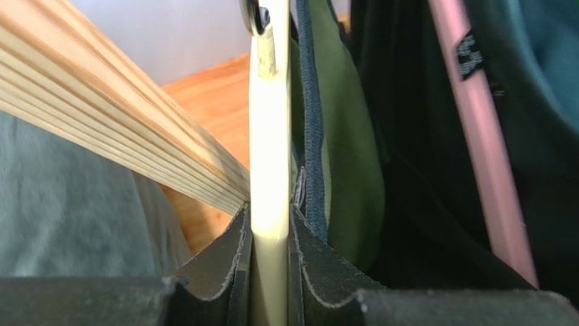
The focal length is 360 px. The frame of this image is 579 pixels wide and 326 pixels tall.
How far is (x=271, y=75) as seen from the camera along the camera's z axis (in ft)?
0.384

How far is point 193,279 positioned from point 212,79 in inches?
24.01

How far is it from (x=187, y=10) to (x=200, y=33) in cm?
5.3

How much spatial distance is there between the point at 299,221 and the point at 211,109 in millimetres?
543

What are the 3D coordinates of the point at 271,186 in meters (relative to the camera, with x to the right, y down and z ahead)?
(-0.006, 0.007, 0.110)

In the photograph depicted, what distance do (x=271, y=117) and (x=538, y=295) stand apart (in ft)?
0.296

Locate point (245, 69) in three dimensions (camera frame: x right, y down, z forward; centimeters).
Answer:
(-8.0, -16.4, 63.8)

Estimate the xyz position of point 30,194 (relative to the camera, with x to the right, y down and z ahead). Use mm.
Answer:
(-248, 30, 332)

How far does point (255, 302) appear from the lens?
105 mm

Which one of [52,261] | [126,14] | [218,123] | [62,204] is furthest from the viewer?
[218,123]

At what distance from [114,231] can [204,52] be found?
1.162 feet

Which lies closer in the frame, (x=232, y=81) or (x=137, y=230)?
(x=137, y=230)

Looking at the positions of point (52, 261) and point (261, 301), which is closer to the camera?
point (261, 301)

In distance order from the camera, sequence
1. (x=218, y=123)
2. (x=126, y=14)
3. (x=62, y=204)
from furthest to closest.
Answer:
(x=218, y=123) > (x=126, y=14) > (x=62, y=204)

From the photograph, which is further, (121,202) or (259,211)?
(121,202)

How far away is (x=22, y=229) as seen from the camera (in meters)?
0.316

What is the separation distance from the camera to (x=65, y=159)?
376 millimetres

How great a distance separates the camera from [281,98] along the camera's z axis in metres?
0.117

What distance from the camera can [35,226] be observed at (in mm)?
324

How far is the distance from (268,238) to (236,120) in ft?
1.707

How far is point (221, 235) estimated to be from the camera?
0.103 m

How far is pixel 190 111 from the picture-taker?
63.4 centimetres

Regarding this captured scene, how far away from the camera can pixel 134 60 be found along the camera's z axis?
1.897 feet
